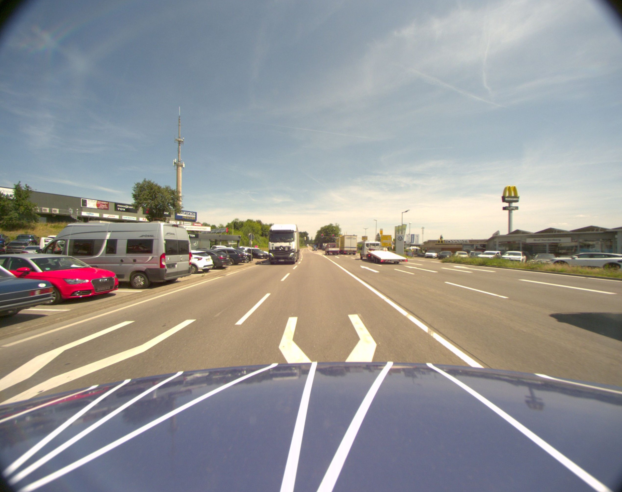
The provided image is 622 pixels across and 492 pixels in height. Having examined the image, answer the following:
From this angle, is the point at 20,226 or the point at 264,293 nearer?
the point at 264,293

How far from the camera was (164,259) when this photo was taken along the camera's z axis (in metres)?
9.02

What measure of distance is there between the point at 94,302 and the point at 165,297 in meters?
1.99

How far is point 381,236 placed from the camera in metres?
46.8

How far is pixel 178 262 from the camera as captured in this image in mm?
9894

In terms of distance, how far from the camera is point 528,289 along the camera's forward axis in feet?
26.4

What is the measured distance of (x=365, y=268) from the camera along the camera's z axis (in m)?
16.6

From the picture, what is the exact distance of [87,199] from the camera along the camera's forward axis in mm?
57038

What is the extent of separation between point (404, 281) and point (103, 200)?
7754 cm

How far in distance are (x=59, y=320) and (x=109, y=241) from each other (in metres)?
4.70

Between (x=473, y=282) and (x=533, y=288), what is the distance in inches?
74.4

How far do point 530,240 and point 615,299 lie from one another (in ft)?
91.1

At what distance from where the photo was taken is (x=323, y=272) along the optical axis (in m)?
14.3

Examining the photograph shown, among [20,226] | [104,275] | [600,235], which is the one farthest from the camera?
[20,226]

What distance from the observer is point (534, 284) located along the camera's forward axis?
29.3ft

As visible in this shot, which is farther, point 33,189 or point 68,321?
point 33,189

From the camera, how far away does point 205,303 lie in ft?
22.8

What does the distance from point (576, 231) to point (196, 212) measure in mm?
88417

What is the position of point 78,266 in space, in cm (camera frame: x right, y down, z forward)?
(-796, 70, 780)

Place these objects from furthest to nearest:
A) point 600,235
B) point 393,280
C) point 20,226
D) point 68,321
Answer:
point 20,226, point 600,235, point 393,280, point 68,321

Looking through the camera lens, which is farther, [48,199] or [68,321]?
[48,199]

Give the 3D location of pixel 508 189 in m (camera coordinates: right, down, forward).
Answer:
(36.59, -10.34, 41.06)

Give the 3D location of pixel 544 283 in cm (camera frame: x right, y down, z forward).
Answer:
(976, 159, 912)
